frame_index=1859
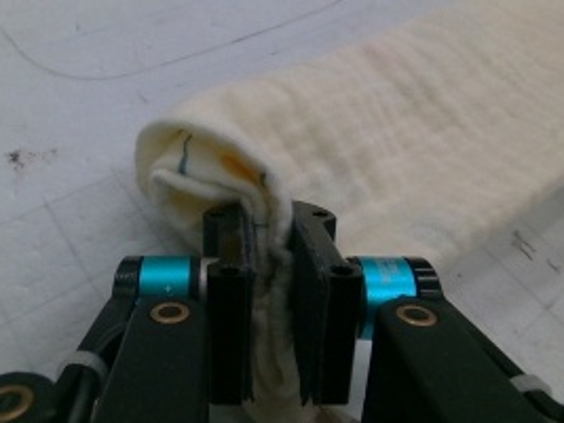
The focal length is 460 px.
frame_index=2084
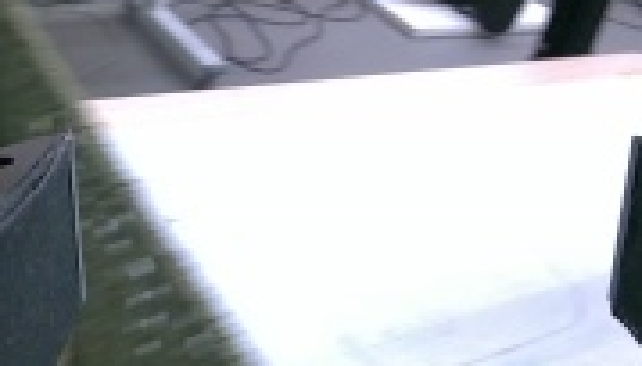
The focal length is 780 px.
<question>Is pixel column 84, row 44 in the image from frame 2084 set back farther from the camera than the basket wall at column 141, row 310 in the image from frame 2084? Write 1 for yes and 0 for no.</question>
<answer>1</answer>
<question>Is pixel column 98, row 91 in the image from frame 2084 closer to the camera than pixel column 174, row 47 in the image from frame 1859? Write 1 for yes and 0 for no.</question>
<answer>0</answer>
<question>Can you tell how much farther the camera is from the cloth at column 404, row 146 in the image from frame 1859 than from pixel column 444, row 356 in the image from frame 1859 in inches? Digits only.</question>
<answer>2.3</answer>
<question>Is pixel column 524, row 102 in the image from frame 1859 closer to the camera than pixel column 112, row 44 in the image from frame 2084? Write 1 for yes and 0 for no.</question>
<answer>1</answer>
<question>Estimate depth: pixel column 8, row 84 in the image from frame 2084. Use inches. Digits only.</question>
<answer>12.9</answer>
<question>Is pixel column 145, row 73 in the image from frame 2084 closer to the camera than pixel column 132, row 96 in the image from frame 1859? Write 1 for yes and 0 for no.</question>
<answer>0</answer>
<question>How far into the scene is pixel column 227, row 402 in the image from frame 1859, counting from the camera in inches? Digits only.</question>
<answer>3.0</answer>
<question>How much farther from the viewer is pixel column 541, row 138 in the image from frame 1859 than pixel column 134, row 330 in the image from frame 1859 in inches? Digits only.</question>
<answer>3.2</answer>
